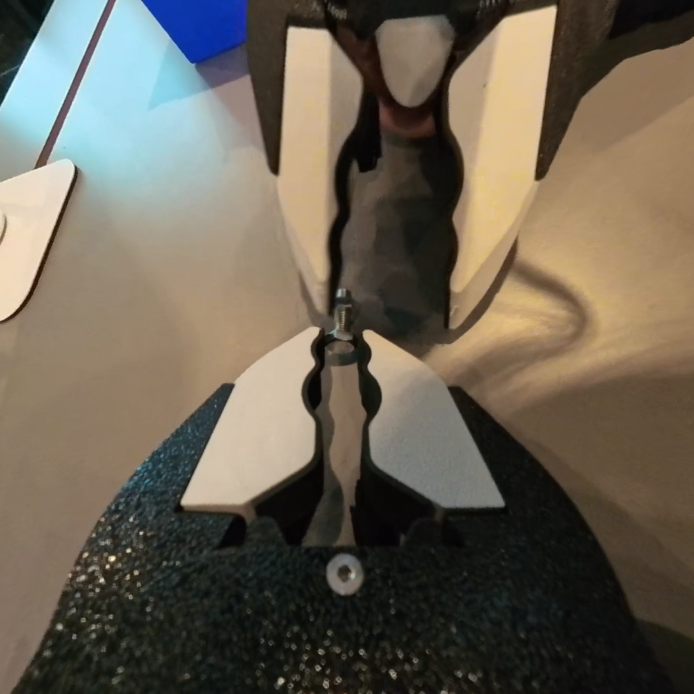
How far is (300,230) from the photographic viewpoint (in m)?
0.119

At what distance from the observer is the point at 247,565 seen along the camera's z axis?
4.9cm

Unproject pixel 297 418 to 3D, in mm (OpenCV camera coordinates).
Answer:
(-13, 19, 83)

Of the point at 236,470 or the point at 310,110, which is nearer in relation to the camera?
the point at 236,470

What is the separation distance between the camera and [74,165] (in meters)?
0.299

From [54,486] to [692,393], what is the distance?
30.9 cm

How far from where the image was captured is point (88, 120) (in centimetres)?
32.6

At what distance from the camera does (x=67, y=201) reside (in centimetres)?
28.8

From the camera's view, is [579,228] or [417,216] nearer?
[579,228]

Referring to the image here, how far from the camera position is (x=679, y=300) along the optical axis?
118 millimetres

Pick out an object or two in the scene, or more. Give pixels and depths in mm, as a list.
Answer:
- white board (27, 231): 287 mm
- silver bolt (340, 347): 139 mm
- blue box (193, 16): 254 mm
- nut (343, 294): 147 mm
- beige table (128, 345): 203 mm

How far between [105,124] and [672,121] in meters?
0.431

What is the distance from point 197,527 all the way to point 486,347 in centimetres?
12.0

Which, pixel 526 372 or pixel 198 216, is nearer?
pixel 526 372

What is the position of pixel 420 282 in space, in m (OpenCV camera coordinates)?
(0.035, -0.030, 0.152)

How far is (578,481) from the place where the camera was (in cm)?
10.9

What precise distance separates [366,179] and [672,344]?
157 millimetres

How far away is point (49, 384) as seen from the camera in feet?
0.706
